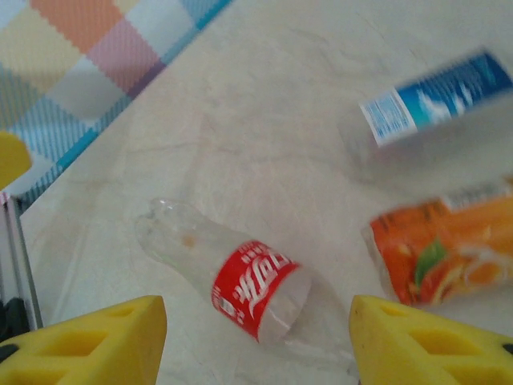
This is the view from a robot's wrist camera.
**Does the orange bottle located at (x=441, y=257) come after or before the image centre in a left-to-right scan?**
After.

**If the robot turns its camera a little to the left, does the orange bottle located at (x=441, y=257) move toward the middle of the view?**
No.

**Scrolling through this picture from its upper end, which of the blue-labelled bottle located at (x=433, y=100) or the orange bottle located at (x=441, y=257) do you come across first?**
The blue-labelled bottle.

